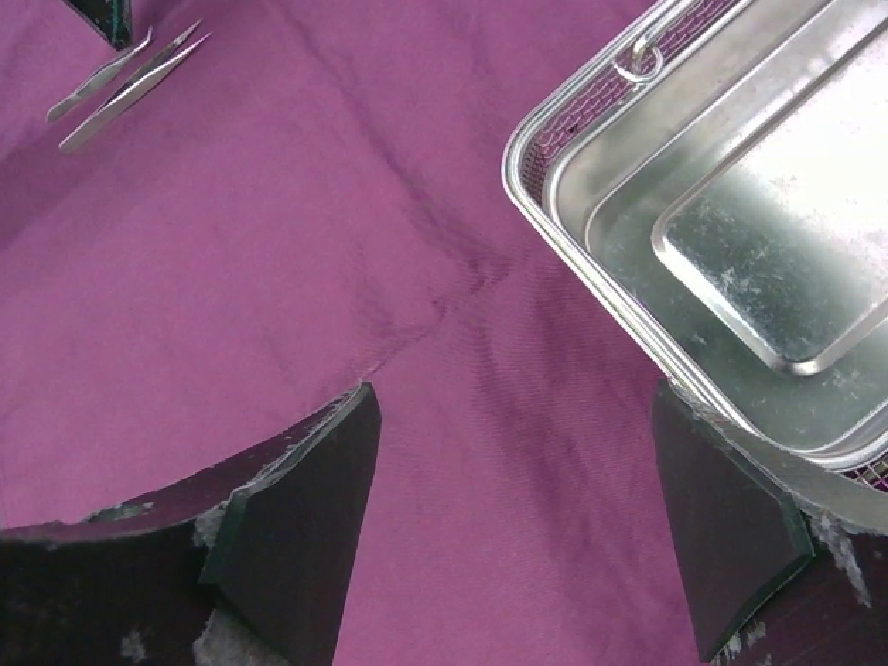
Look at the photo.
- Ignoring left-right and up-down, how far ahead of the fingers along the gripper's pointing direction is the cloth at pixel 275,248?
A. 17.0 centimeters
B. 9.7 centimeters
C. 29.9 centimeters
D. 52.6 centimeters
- A. 17.0 centimeters
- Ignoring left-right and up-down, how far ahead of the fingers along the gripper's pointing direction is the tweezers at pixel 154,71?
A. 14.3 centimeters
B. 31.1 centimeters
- B. 31.1 centimeters
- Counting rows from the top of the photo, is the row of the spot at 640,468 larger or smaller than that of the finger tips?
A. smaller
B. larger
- B. larger
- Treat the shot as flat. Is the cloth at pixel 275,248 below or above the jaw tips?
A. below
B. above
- B. above
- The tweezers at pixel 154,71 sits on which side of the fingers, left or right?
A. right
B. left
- B. left
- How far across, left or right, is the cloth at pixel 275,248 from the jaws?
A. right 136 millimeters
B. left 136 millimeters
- B. left 136 millimeters
